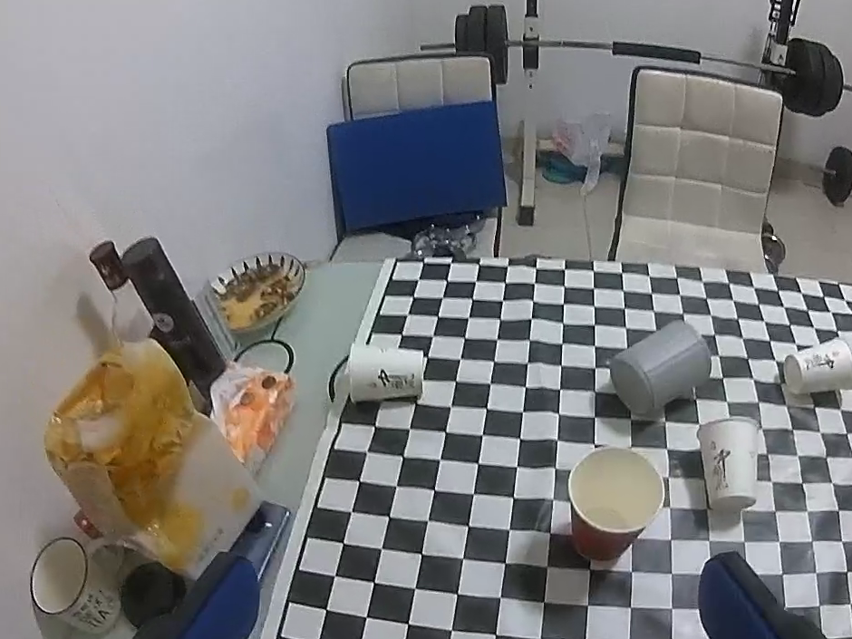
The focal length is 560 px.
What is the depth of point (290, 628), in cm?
52.8
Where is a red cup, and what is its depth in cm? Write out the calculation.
Position in the image: (615, 489)
Edges: (573, 472), (642, 531)
Apparent span = sqrt((642 - 573)^2 + (531 - 472)^2) = 91 px
Physical span: about 8.3 cm
Depth = focal length * physical span / apparent span = 560 * 8.3 / 91 = 51.1 cm
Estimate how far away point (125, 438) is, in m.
0.398
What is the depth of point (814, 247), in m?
2.022
